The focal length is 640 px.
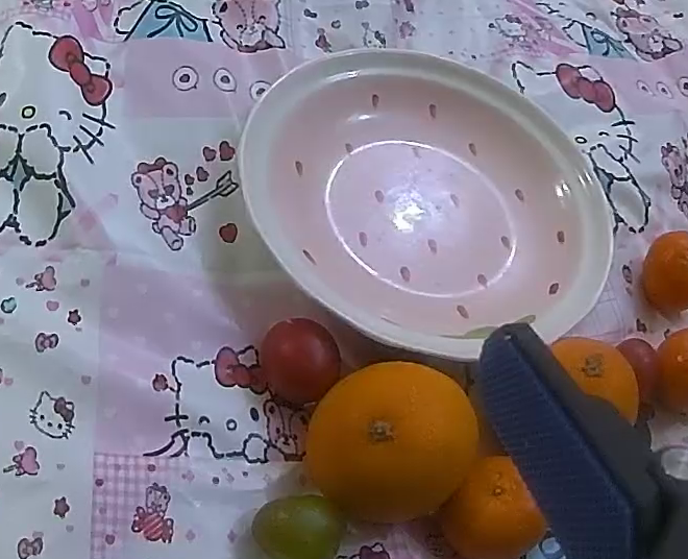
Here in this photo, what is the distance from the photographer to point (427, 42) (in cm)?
41.0

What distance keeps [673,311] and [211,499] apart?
257 mm

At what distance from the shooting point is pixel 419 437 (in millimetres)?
218

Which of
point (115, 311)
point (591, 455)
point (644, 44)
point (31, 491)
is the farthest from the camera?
point (644, 44)

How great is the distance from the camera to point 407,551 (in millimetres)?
236

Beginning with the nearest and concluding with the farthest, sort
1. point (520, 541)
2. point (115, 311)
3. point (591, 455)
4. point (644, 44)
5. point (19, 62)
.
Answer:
point (591, 455)
point (520, 541)
point (115, 311)
point (19, 62)
point (644, 44)

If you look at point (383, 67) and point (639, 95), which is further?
point (639, 95)

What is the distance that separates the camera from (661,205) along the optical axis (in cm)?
36.8

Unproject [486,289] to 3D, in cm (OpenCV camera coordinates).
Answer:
(7.1, 0.7, 31.7)

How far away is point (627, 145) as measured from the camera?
382 millimetres

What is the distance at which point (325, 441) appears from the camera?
22.9 cm

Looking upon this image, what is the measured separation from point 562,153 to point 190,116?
0.212 meters

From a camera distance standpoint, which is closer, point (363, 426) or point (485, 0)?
point (363, 426)

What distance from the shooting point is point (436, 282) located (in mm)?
312

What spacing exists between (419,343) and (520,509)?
0.259 feet

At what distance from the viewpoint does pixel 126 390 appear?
0.235m

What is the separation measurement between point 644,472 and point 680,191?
36.5cm

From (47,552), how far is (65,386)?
0.066m

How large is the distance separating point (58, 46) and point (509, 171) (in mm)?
263

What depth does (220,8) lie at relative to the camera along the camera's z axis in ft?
1.225

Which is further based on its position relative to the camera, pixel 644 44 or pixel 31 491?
pixel 644 44

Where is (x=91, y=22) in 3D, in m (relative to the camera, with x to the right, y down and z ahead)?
(-0.145, -0.148, 0.330)

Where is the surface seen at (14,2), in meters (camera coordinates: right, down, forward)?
(-0.188, -0.157, 0.309)
